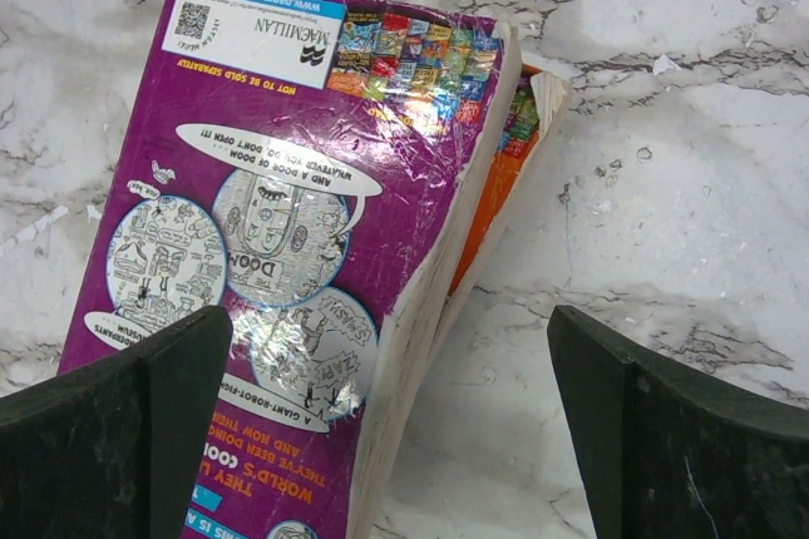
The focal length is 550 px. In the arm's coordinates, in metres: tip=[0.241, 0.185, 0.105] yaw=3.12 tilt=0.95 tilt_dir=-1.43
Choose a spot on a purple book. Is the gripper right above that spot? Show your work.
Purple book: pixel (294, 183)
Where the gripper would land: (398, 312)
Gap right in the picture ≈ -0.036 m
Gap up in the picture ≈ 0.041 m
Picture right, in the arm's axes = (cos(yaw), sin(yaw)) = (cos(3.12), sin(3.12)) = (-1.000, 0.022)
Picture up, in the arm's axes = (-sin(yaw), cos(yaw)) = (-0.022, -1.000)
Move = gap right × picture right + gap up × picture up = -0.036 × (-1.000, 0.022) + 0.041 × (-0.022, -1.000) = (0.035, -0.042) m
New position = tip + move = (0.241, 0.185) + (0.035, -0.042) = (0.276, 0.143) m
Length of the move = √(0.035² + (-0.042)²) = 0.055 m
Lined up (within 0.02 m)? 0.055 ≥ 0.02, so no
